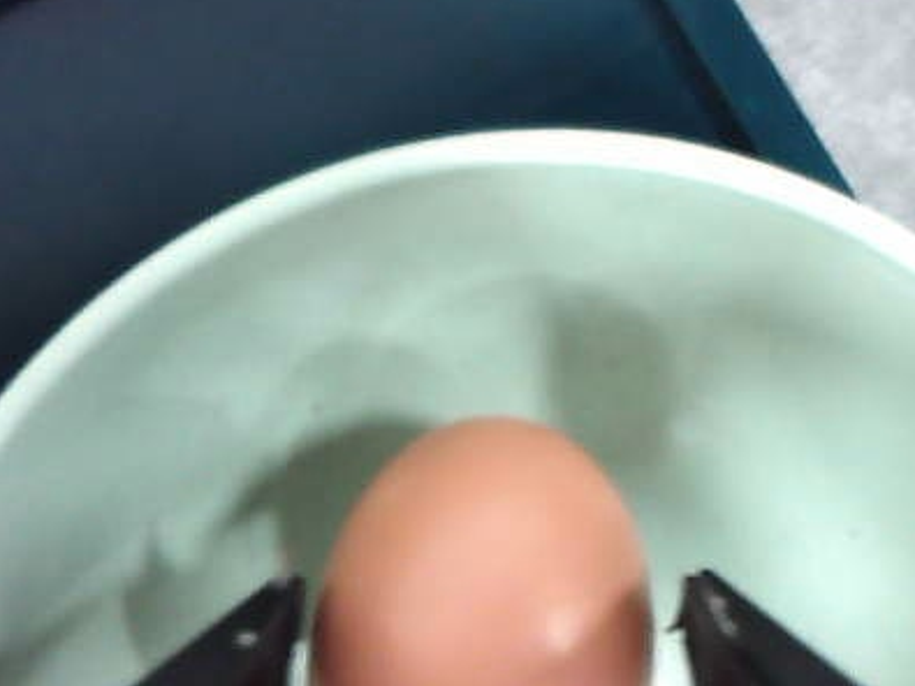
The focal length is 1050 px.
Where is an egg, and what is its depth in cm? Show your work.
Position in the image: (480, 661)
Endpoints: (310, 655), (650, 673)
Size in pixels = sqrt((650 - 310)^2 + (673 - 655)^2) = 340 px
Real size ≈ 3.8 cm
Distance from the camera = focal length * real size / size in pixels = 1050 * 3.8 / 340 = 11.7 cm
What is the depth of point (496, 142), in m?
0.104
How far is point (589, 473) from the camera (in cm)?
12.5
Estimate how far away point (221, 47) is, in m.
0.161
